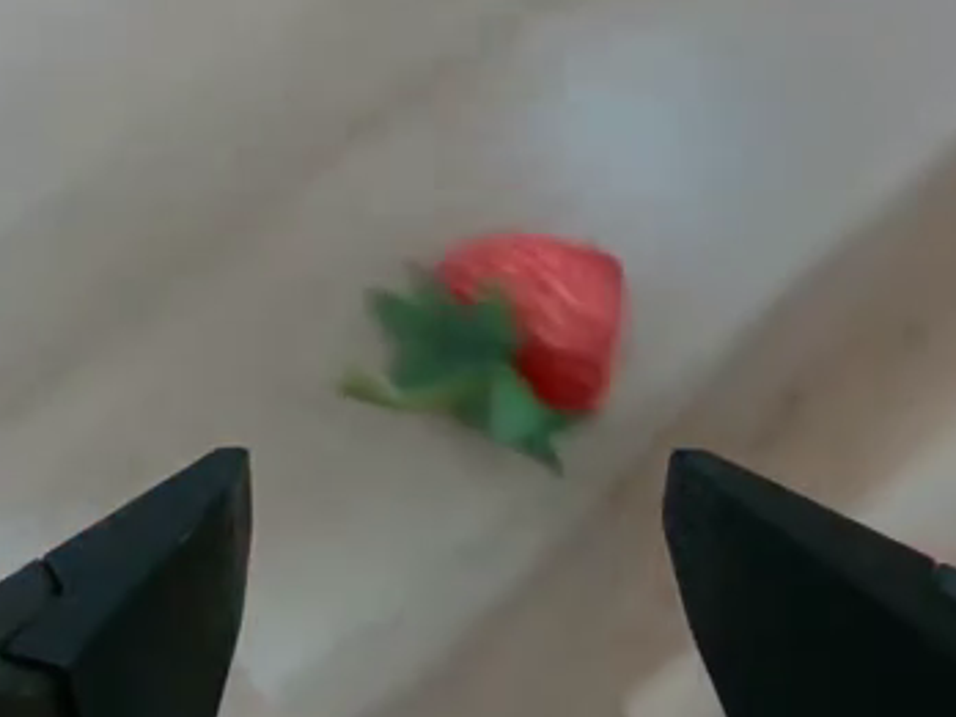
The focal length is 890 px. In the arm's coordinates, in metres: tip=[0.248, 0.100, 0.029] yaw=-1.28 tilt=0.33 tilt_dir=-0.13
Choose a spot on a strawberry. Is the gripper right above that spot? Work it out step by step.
Strawberry: pixel (504, 328)
Going straight down, the gripper lands at: (419, 437)
Offset right in the image: about 0.014 m
Offset up in the image: about 0.019 m
Image right, in the arm's axes = (cos(yaw), sin(yaw)) = (cos(-1.28), sin(-1.28)) = (0.287, -0.958)
Image up, in the arm's axes = (-sin(yaw), cos(yaw)) = (0.958, 0.287)
Move = offset right * image right + offset up * image up = 0.014 * (0.287, -0.958) + 0.019 * (0.958, 0.287) = (0.022, -0.008) m
Target = tip + move = (0.248, 0.100) + (0.022, -0.008) = (0.270, 0.092) m
Length of the move = sqrt(0.022^2 + (-0.008)^2) = 0.023 m
Lined up (within 0.02 m)? 0.023 >= 0.02, so no
